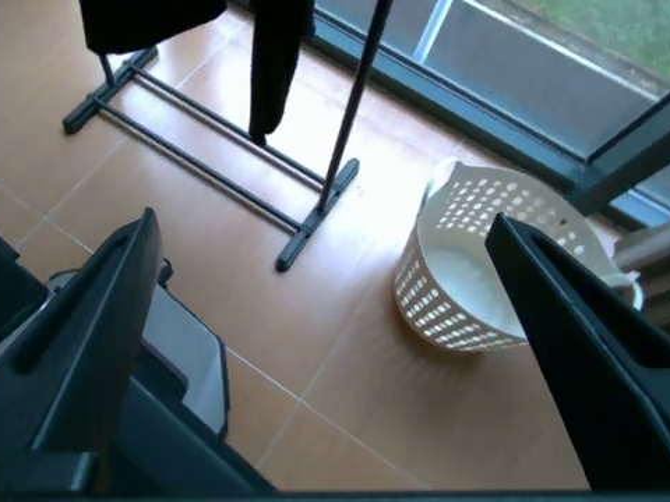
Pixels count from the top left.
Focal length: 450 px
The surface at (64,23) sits 129 centimeters from the camera.
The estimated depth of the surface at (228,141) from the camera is 125 centimeters.
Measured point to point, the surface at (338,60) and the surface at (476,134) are 48 centimeters apart.
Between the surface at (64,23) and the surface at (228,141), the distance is 65 centimeters.
